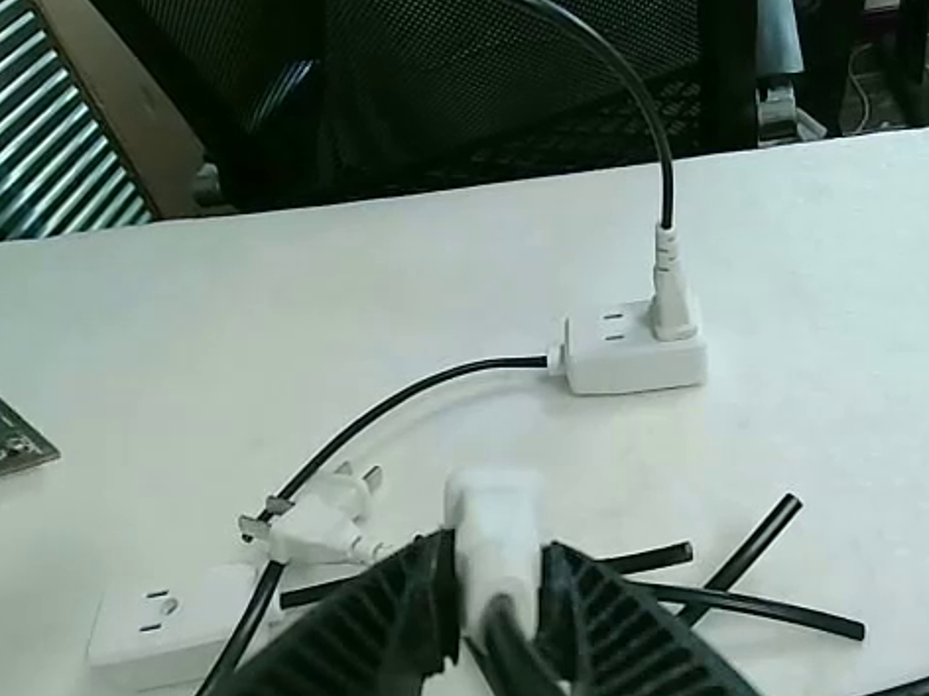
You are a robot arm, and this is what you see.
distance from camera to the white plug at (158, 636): 10 inches.
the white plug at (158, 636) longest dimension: 2 inches.
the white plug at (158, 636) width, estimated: 1 inch.
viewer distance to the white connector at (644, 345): 12 inches.
